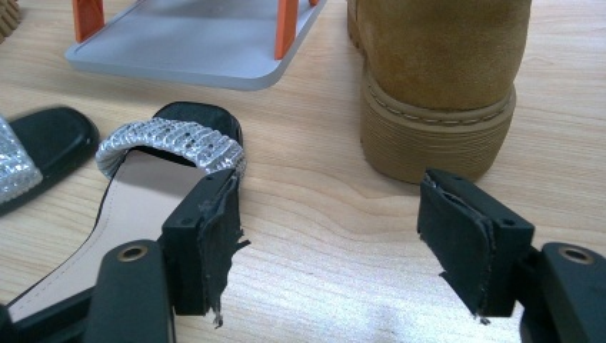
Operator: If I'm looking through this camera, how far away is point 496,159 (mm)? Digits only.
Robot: 197
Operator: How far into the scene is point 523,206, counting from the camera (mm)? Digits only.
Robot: 173
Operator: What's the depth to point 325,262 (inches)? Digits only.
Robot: 6.5
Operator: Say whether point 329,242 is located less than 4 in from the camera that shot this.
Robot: No.
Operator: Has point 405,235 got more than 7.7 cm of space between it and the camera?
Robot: Yes.
